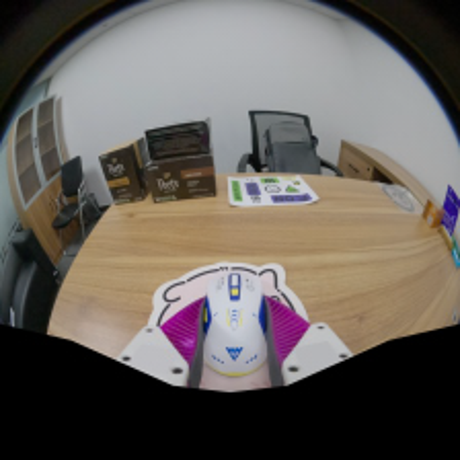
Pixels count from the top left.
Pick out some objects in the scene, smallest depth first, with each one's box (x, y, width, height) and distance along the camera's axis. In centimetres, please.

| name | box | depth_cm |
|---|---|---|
| pink mouse pad | [148, 263, 160, 129] | 21.5 |
| black box | [146, 119, 66, 41] | 32.5 |
| brown cardboard box | [99, 140, 47, 65] | 34.8 |
| brown cardboard box | [146, 154, 70, 49] | 36.5 |
| sticker sheet | [228, 175, 90, 32] | 40.8 |
| black backpack | [265, 121, 55, 54] | 91.8 |
| black chair | [236, 111, 107, 66] | 91.9 |

